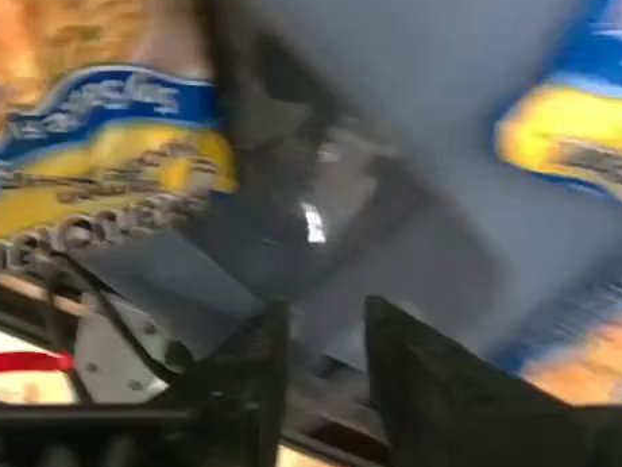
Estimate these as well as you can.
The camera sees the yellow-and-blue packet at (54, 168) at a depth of 12 cm.
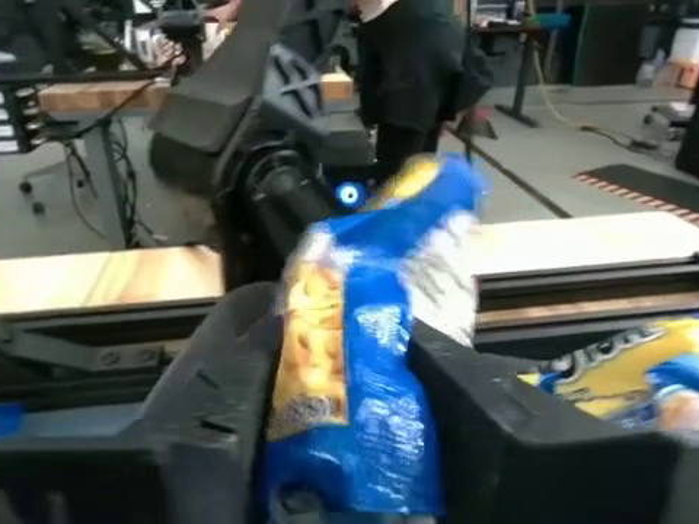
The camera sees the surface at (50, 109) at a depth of 112 cm.
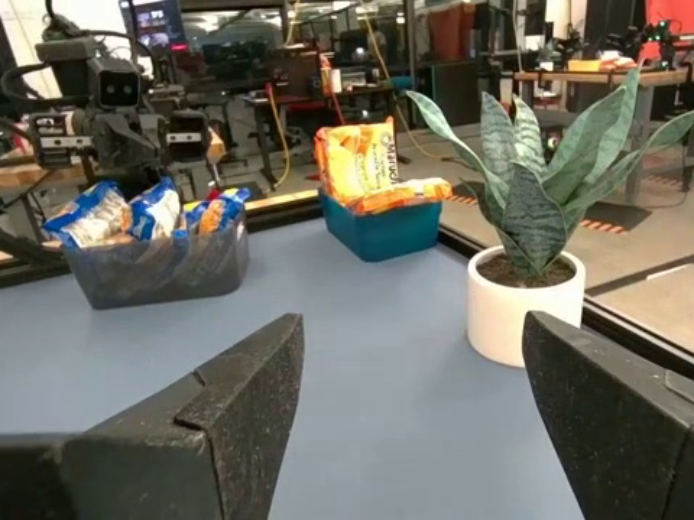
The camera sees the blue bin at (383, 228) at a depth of 59 cm.
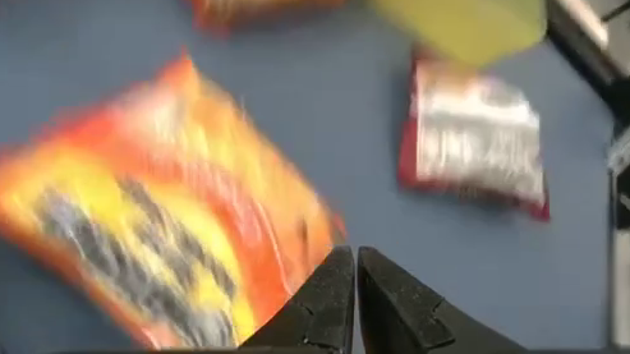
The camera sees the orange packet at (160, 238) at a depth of 16 cm.
